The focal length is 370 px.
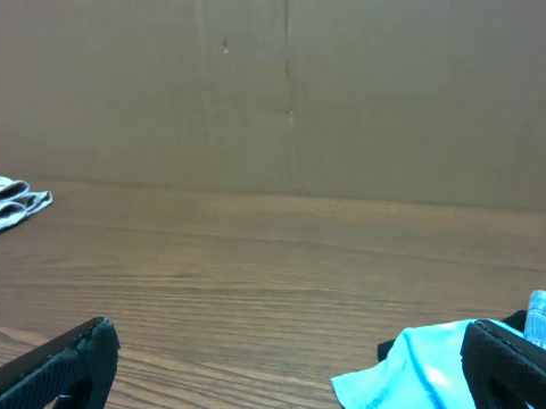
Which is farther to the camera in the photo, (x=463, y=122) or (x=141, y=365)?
(x=463, y=122)

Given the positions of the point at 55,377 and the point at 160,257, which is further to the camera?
the point at 160,257

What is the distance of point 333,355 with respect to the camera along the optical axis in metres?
0.327

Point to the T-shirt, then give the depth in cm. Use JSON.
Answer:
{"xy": [430, 362], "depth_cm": 28.0}

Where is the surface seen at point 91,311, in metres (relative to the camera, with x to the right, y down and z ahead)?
(-0.191, 0.114, 0.397)

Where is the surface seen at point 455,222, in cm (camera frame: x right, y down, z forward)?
(27.5, 2.7, 54.1)

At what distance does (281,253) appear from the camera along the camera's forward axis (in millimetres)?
485

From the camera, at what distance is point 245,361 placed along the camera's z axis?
327 millimetres

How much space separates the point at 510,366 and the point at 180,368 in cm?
30.2

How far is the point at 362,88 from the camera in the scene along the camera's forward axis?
21.97 inches

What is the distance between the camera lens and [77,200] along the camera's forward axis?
26.65 inches

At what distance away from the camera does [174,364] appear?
1.079 ft

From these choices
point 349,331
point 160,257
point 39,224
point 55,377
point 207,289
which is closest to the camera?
point 55,377

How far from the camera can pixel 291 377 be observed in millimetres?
309

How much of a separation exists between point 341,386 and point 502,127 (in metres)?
0.454

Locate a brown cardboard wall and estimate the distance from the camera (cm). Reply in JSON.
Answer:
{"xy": [292, 92], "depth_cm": 58.8}

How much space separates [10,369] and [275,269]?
0.392 m

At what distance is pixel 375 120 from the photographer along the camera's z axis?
0.573 metres

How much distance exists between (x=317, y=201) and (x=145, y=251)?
11.33 inches
